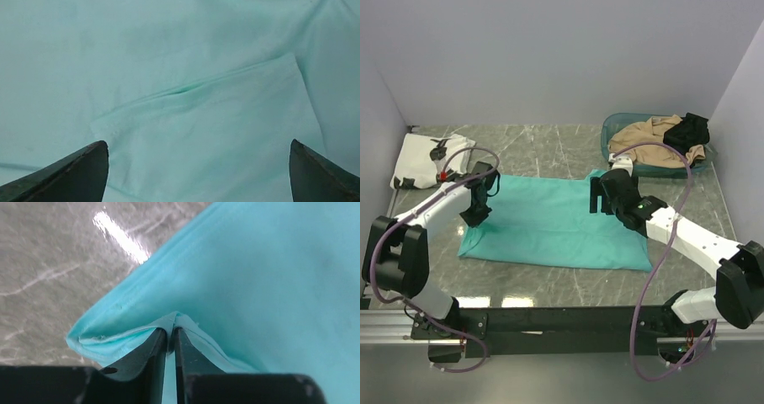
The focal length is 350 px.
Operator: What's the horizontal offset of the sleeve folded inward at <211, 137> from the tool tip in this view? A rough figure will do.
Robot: Right by 6 mm
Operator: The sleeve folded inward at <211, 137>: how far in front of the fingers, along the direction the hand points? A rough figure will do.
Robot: 72 mm
